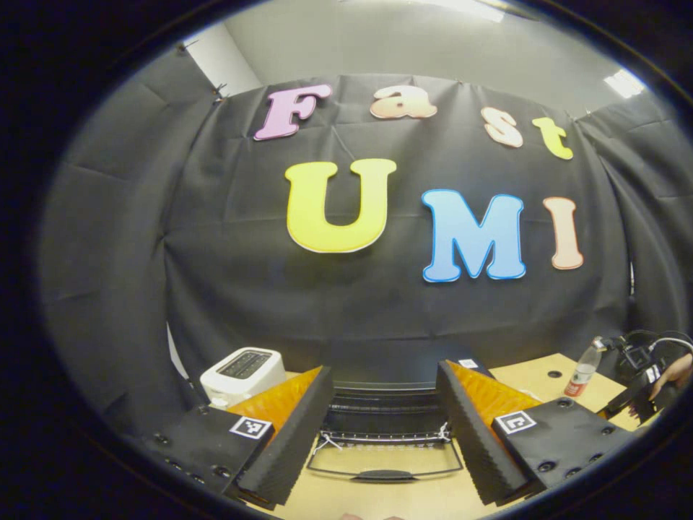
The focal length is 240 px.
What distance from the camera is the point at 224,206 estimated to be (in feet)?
2.36

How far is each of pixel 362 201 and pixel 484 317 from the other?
1.846 feet

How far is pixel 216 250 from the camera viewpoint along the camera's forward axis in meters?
0.71

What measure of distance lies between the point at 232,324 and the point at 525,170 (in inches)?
48.62

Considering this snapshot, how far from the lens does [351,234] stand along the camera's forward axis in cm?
66.6

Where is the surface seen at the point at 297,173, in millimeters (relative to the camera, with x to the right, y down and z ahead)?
(-169, -317, 695)

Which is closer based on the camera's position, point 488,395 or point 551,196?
point 488,395

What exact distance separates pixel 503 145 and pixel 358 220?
63.3 cm

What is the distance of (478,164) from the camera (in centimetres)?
61.7

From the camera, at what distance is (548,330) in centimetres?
57.2

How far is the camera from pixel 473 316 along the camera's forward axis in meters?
0.62

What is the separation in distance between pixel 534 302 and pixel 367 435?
70.0cm

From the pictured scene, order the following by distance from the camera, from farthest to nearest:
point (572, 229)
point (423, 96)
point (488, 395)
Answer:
point (423, 96)
point (572, 229)
point (488, 395)

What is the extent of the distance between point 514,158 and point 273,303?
1015 millimetres

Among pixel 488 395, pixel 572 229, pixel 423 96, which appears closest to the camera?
pixel 488 395

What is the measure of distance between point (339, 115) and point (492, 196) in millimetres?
633

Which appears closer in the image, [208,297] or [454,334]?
[454,334]

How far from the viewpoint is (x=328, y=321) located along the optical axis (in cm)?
67.9

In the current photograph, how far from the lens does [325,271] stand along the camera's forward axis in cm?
67.4

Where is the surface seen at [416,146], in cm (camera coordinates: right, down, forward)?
(21.8, -42.9, 64.9)

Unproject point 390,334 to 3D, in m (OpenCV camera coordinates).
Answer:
(0.128, 0.255, 0.657)

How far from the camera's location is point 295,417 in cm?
8.1
